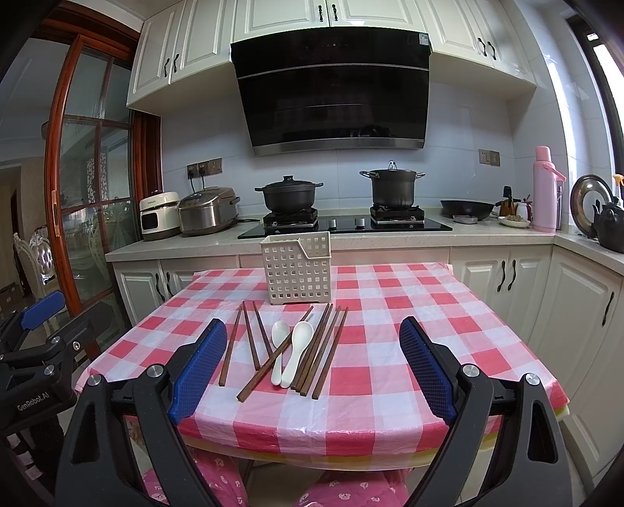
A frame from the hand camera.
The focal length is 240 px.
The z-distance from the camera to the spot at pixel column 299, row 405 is 26.4 cm.
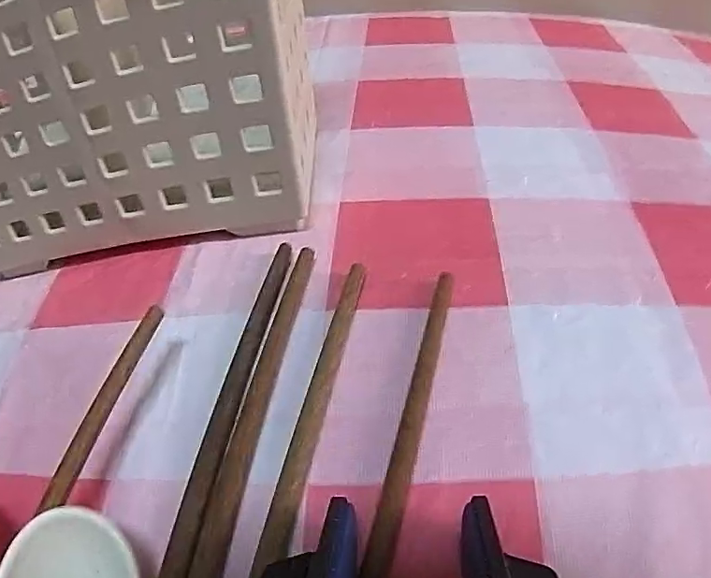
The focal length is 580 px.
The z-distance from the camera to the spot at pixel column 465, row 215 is 20.7 cm.
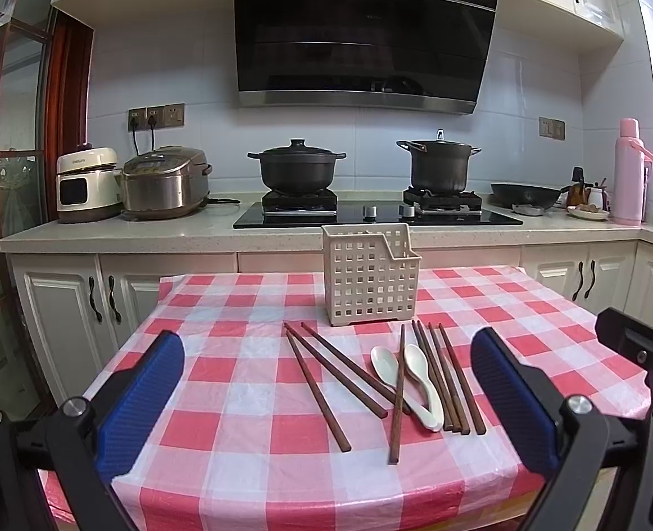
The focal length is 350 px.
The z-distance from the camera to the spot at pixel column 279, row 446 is 30.3 cm.
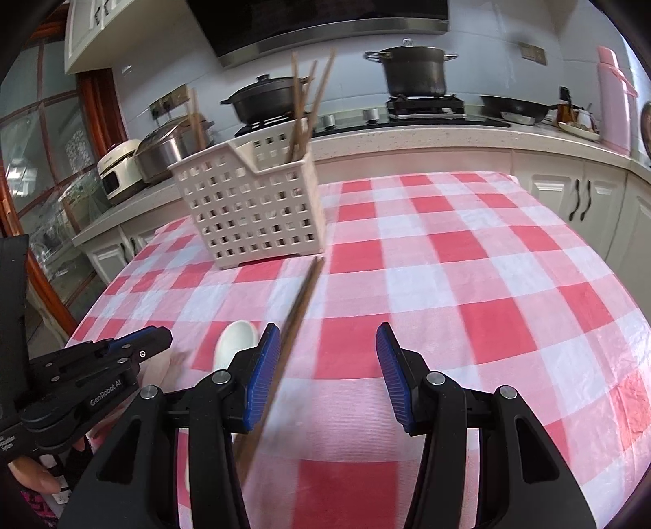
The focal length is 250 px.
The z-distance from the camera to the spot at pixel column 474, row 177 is 40.7 cm.
